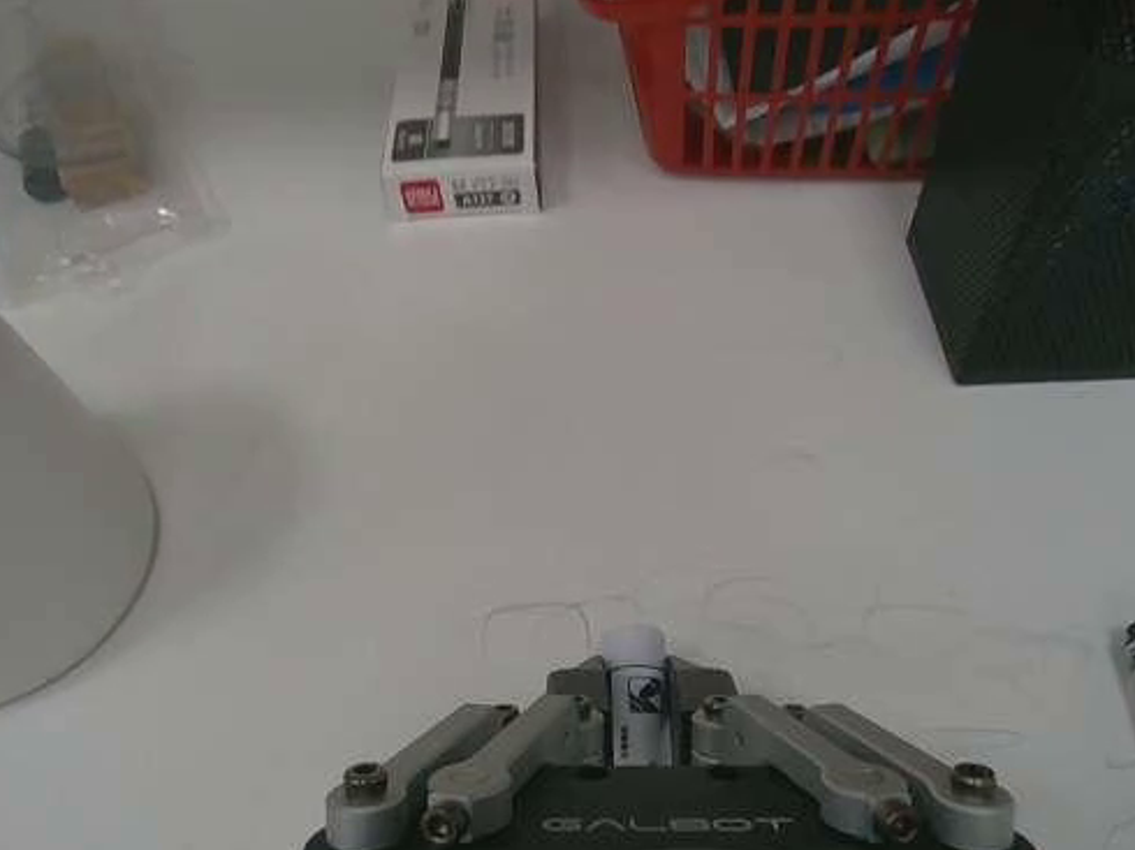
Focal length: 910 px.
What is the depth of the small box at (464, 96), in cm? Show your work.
Real size ≈ 5.7 cm
Opposite edges: (392, 99), (535, 94)
Size in the image = √((535 - 392)² + (99 - 94)²) = 143 px
Depth = focal length · real size / size in the image = 910 · 5.7 / 143 = 36.3 cm
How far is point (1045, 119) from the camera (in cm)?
22.0
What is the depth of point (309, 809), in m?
0.22
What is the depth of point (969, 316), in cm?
27.4
